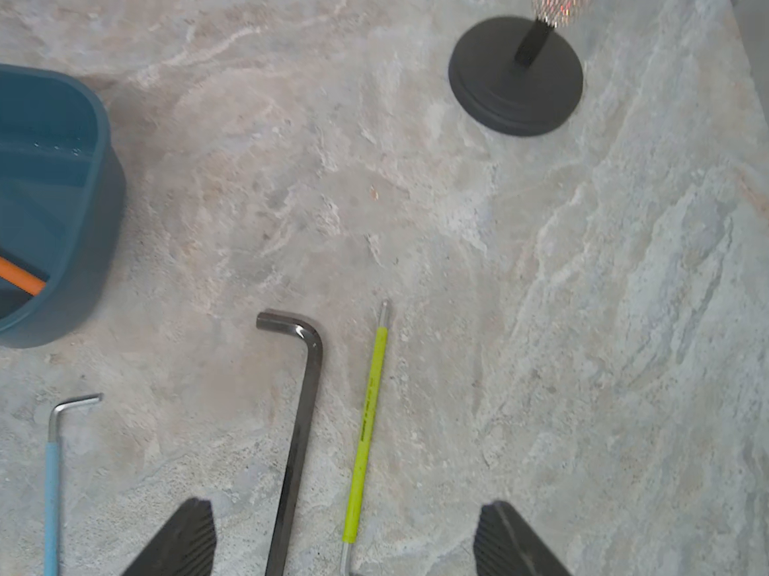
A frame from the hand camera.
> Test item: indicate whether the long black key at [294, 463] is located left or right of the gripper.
Left
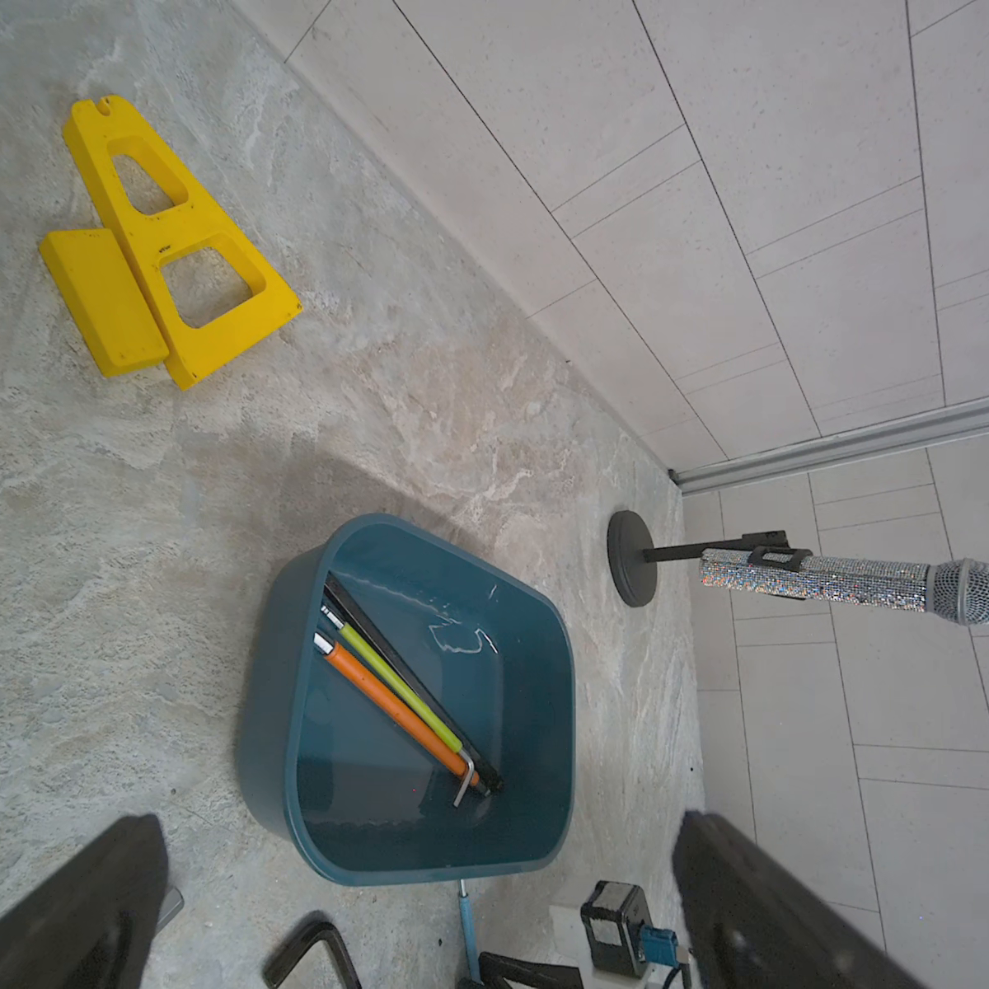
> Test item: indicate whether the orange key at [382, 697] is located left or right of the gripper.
Left
